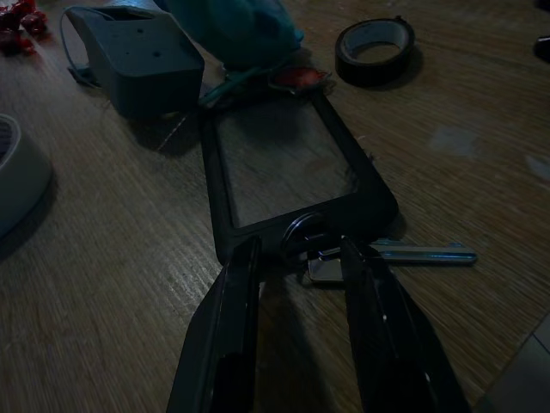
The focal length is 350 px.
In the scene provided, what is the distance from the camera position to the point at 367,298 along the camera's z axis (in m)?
0.09

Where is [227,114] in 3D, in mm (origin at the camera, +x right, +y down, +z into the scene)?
(-25, -50, 183)

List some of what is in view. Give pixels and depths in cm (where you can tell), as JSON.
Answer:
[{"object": "silver key", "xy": [412, 253], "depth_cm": 11.8}, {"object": "ring", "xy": [302, 235]}]

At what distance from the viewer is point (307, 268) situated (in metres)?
0.12

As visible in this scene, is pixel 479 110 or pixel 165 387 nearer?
pixel 165 387

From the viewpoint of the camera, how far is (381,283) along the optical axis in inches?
3.24

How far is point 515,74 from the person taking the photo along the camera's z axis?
16.8cm

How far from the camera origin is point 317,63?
20.5cm

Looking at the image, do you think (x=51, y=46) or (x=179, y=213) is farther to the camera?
(x=51, y=46)

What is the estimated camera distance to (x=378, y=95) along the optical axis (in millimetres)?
177

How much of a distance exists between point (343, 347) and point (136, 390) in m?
0.07

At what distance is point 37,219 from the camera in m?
0.16

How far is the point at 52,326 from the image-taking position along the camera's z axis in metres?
0.13

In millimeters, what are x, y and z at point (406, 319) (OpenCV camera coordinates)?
(28, 24, 73)

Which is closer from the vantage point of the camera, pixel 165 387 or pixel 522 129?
pixel 165 387

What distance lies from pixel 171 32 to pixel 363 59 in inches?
4.29

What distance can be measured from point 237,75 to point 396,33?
9.6cm

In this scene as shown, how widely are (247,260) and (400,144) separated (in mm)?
97
